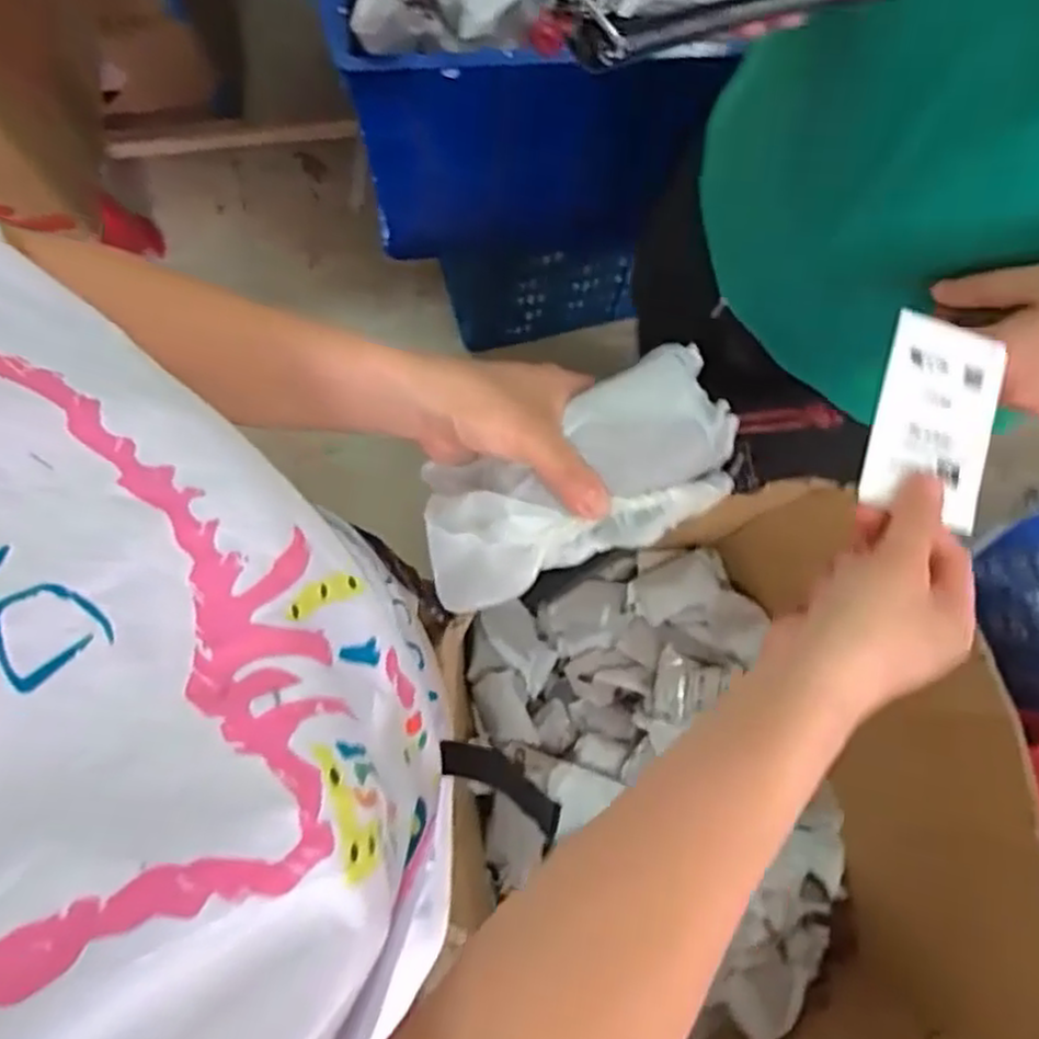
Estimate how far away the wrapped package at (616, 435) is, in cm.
42.2
